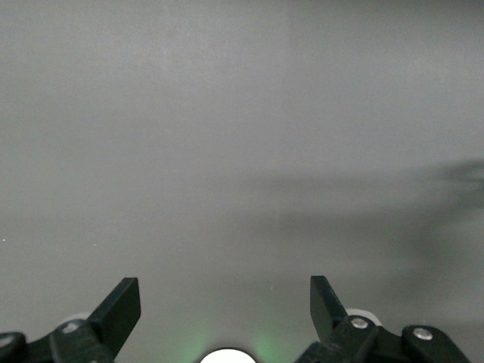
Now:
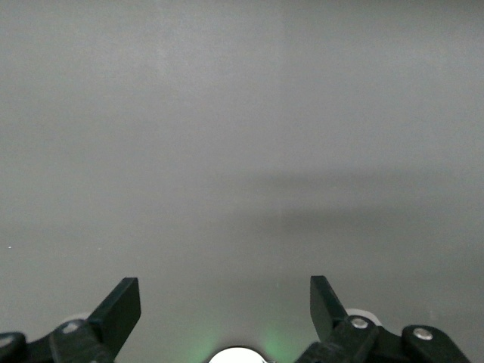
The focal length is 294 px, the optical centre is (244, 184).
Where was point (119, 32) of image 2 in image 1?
[123, 28]
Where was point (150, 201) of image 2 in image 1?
[148, 199]
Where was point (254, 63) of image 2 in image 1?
[258, 66]
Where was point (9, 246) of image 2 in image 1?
[4, 239]
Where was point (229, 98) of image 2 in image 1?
[231, 100]
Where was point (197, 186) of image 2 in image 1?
[195, 186]
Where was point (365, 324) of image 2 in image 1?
on the gripper
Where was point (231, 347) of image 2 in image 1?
[222, 348]
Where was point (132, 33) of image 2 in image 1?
[137, 30]
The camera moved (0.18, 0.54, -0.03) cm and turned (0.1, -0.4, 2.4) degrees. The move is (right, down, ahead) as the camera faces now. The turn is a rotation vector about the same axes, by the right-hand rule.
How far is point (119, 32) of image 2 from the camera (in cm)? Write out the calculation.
In image 1: (123, 28)
Lens distortion: small
Without the rotation = (123, 28) rotated by (-0.1, 0.4, -2.4) degrees = (119, 34)
Disparity in y = 34 - 32 = 2 px, too small to triangulate
Estimated depth ≈ 50.4 cm
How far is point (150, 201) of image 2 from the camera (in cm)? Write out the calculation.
In image 1: (148, 199)
Lens distortion: small
Without the rotation = (148, 199) rotated by (-0.1, 0.4, -2.4) degrees = (151, 203)
Disparity in y = 203 - 201 = 2 px, too small to triangulate
Estimated depth ≈ 58.4 cm
